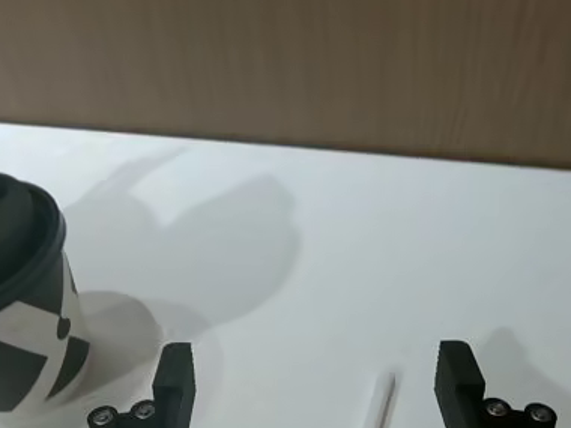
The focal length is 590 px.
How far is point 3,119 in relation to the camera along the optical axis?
52.9 centimetres

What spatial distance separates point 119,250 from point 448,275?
0.680 ft

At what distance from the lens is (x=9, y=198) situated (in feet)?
0.841

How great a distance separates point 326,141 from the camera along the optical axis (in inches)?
17.60

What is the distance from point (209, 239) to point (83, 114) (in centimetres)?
19.5

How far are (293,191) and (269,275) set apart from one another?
81 millimetres

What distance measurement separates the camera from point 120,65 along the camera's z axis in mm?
452

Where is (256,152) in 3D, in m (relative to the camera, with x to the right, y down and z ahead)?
(-0.022, -0.047, 0.453)

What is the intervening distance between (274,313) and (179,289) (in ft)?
0.204

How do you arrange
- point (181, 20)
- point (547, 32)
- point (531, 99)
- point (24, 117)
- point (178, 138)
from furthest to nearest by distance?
point (24, 117)
point (178, 138)
point (181, 20)
point (531, 99)
point (547, 32)

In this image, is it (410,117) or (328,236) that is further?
(410,117)

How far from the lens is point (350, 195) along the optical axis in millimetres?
402

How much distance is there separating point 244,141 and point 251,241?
118 mm

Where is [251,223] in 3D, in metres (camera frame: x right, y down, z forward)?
(-0.022, 0.006, 0.392)

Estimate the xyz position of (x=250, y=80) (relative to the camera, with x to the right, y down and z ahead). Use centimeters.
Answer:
(-2.6, -9.6, 42.9)

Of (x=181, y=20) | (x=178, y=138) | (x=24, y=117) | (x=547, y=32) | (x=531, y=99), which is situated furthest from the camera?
(x=24, y=117)

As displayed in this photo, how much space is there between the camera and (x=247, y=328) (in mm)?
323

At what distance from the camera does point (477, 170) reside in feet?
1.345

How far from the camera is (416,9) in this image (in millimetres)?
362

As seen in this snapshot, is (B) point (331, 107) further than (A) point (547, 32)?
Yes

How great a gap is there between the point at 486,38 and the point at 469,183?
0.095 m

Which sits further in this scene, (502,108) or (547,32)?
(502,108)

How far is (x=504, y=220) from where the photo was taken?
0.371 meters
